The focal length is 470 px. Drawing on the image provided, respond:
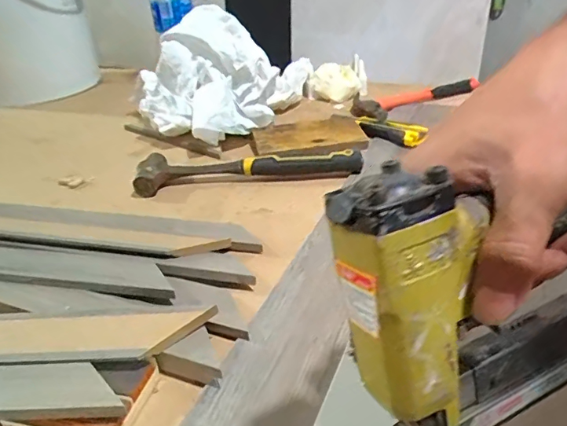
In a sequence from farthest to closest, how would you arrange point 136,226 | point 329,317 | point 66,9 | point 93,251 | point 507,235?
point 66,9, point 136,226, point 93,251, point 329,317, point 507,235

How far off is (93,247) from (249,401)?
0.745 feet

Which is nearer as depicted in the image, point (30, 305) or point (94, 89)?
point (30, 305)

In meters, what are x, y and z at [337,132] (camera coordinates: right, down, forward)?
(0.078, -0.117, 0.684)

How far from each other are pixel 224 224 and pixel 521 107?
342mm

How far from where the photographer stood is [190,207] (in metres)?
0.544

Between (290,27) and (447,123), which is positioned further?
(290,27)

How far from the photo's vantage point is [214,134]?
667 mm

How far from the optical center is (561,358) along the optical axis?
0.236 meters

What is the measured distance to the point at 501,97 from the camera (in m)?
0.209

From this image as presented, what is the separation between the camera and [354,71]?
0.864 m

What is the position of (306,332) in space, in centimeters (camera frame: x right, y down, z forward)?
(1.8, 9.0, 35.4)

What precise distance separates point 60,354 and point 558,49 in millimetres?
336

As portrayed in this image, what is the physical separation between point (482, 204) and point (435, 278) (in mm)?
43

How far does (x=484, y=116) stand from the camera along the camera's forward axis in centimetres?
20.5

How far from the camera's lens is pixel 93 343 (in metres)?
0.317

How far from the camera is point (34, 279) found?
39.4 centimetres

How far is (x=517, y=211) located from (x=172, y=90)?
60.3cm

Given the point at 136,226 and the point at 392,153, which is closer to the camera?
the point at 136,226

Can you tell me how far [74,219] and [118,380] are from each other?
246 millimetres

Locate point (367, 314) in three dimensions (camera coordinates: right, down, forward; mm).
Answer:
(34, 41, 187)

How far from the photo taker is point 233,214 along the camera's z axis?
0.526 metres

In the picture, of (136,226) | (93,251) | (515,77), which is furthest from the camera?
(136,226)
